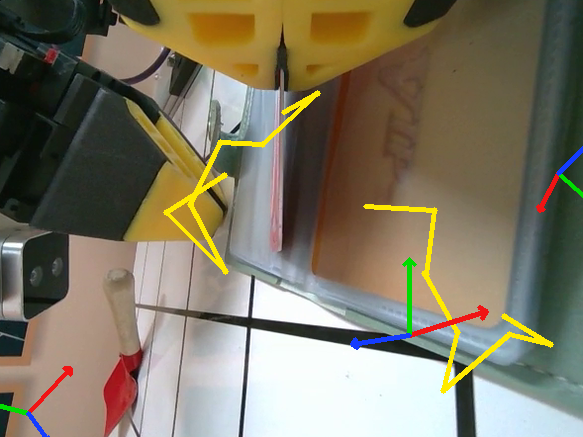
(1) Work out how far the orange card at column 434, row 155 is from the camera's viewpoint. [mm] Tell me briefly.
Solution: About 82 mm.
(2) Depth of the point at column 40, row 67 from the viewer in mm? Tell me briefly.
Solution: 144 mm, roughly.
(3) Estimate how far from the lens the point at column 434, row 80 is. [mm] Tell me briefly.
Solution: Somewhere near 85 mm.
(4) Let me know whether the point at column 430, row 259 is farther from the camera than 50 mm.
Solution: yep
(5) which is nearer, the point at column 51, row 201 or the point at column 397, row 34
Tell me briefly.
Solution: The point at column 397, row 34 is closer to the camera.
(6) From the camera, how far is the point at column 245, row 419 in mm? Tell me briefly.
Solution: It's roughly 147 mm from the lens.
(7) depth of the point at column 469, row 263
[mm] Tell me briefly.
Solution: 71 mm from the camera.
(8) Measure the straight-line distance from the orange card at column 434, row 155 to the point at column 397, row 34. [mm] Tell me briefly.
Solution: It's about 27 mm.
